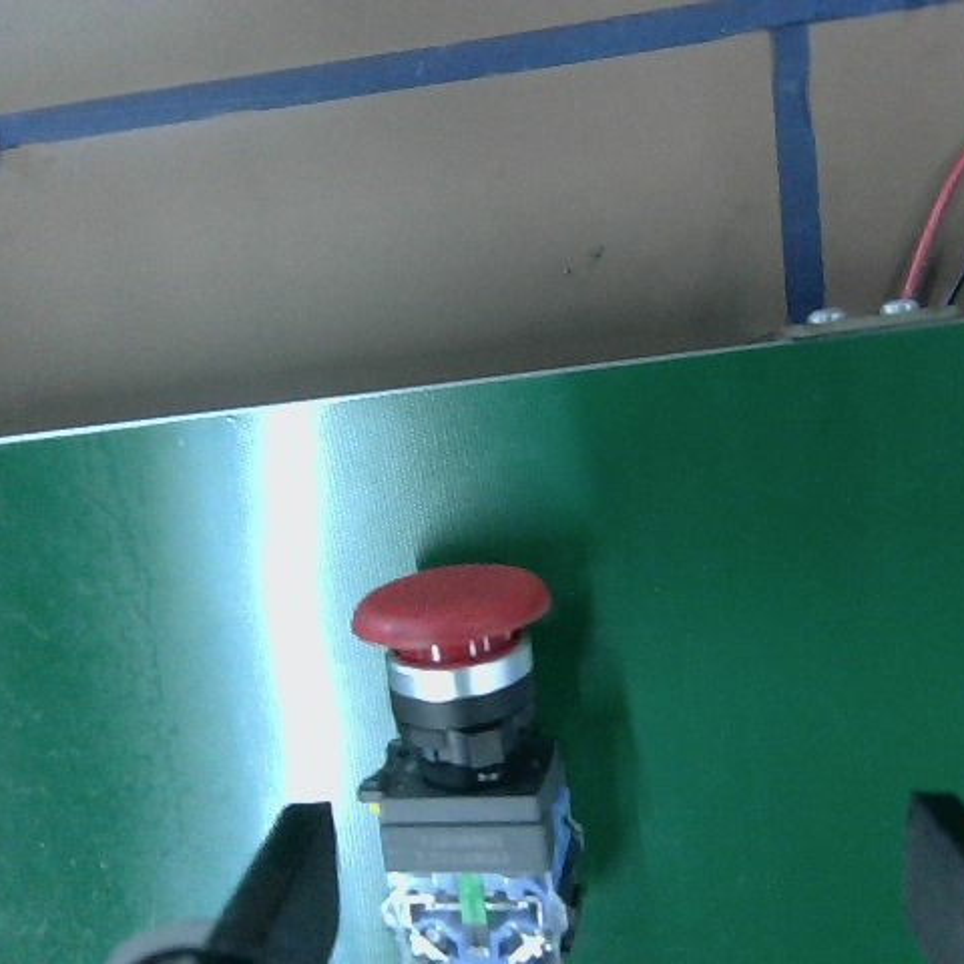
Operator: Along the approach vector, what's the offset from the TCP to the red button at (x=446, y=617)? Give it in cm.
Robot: 2.3 cm.
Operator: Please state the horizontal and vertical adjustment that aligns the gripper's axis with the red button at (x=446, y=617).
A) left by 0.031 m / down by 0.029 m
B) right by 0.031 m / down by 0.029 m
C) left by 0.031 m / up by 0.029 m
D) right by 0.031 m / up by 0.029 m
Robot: C
